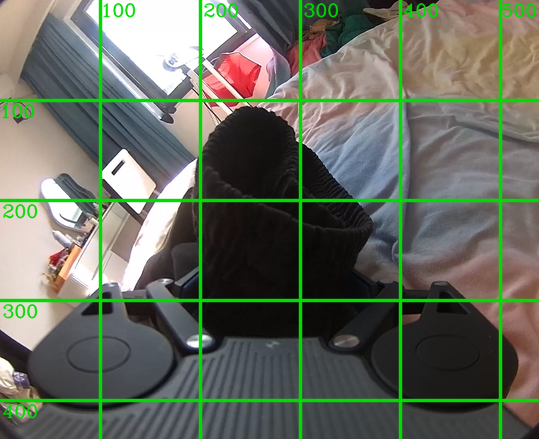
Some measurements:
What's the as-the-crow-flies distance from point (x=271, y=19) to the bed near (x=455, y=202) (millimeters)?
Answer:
1558 millimetres.
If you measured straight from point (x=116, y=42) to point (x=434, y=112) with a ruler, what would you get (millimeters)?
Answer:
2360 millimetres.
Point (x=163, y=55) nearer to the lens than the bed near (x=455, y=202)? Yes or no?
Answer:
No.
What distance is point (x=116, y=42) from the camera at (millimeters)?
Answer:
1460 millimetres.
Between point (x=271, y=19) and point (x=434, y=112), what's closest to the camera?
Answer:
Point (x=434, y=112).
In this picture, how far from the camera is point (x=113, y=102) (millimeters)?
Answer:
1603 millimetres.
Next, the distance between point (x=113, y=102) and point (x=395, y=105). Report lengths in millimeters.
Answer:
2100 millimetres.
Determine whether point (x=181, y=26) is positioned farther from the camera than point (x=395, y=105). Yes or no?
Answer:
Yes.
